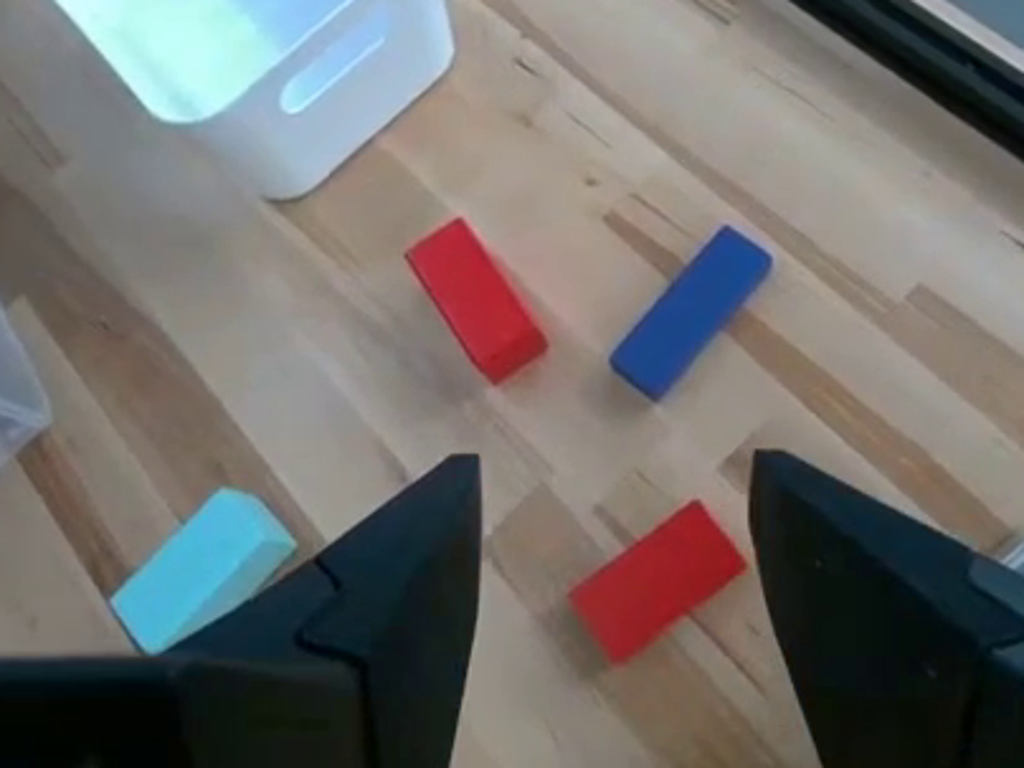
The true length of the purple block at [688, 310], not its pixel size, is 79 mm.
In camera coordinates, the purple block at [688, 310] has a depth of 332 mm.
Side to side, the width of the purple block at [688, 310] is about 27 mm.
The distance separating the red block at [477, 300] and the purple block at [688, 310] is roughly 85 mm.
